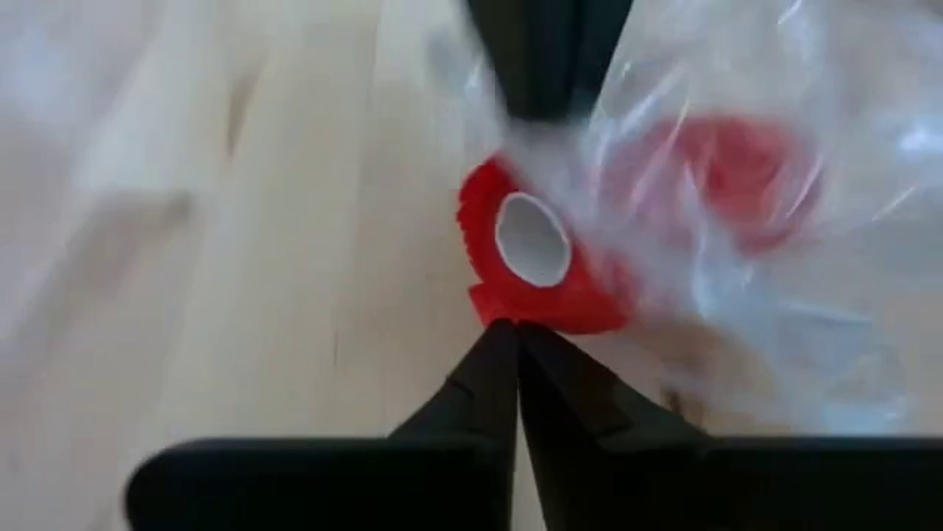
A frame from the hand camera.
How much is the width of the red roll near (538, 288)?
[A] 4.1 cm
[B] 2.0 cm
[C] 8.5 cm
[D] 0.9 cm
A
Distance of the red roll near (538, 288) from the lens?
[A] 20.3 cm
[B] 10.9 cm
B
